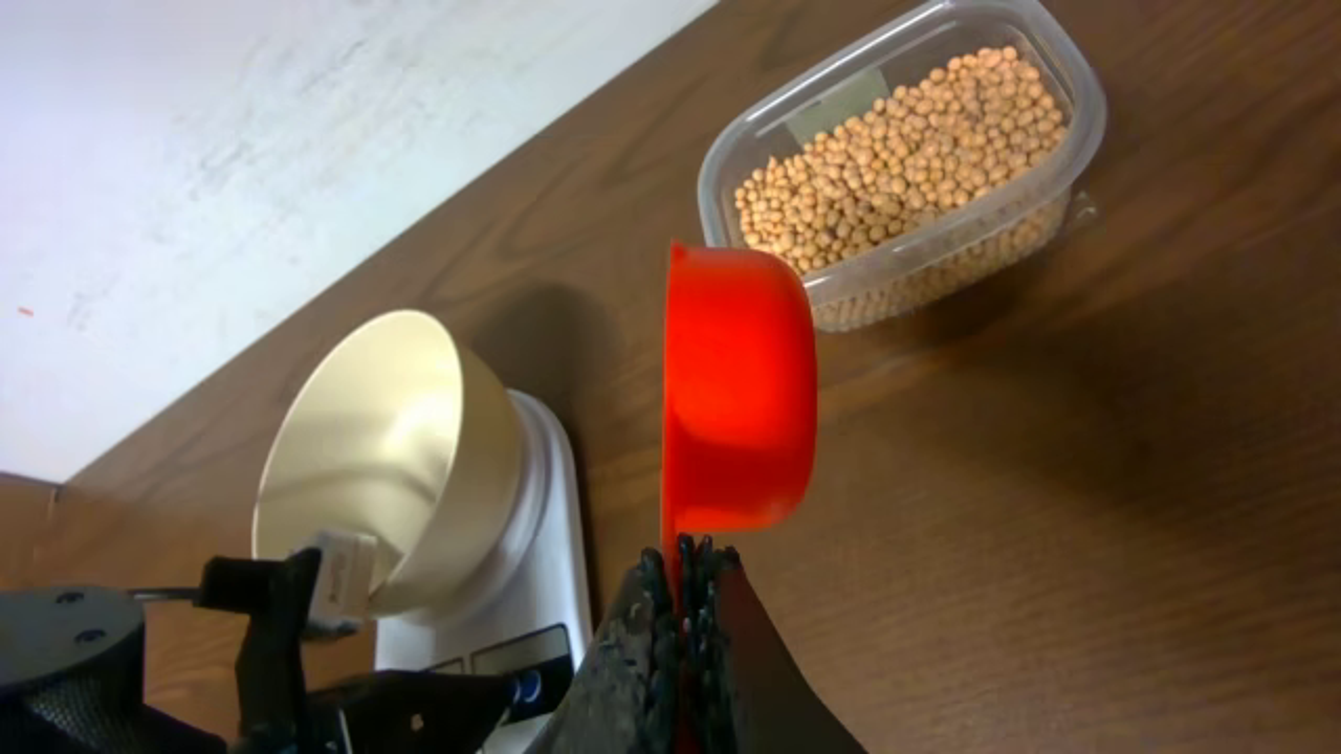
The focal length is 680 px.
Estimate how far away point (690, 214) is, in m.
0.431
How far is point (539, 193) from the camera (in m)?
0.533
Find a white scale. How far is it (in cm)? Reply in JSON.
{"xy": [518, 621], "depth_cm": 35.1}
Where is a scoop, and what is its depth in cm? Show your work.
Position in the image: (738, 409)
Edge pixels: (665, 401), (816, 401)
Span in pixels = 816 − 665 = 151 px
True span ≈ 2.3 cm
Depth = focal length × true span ÷ span in pixels = 680 × 2.3 ÷ 151 = 10.4 cm
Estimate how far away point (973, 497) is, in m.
0.275
